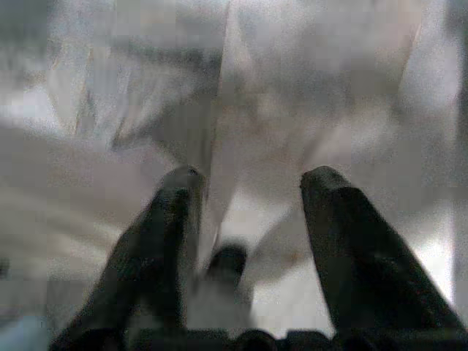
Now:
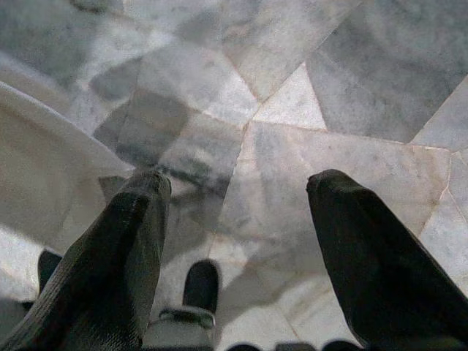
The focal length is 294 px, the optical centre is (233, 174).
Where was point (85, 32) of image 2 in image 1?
out of view
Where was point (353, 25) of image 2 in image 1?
out of view
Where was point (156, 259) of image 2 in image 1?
on the gripper
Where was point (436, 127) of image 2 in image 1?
out of view
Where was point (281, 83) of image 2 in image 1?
out of view
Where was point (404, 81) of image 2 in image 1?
out of view
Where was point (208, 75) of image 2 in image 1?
out of view
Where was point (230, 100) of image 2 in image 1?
out of view
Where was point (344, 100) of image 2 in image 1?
out of view
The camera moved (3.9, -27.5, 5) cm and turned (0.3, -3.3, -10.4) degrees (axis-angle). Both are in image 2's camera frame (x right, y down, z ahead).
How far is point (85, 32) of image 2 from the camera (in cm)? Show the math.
In image 1: out of view, so can't triangulate
Depth ≈ 70.8 cm
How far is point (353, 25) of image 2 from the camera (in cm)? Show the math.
In image 1: out of view, so can't triangulate
Depth ≈ 71.8 cm
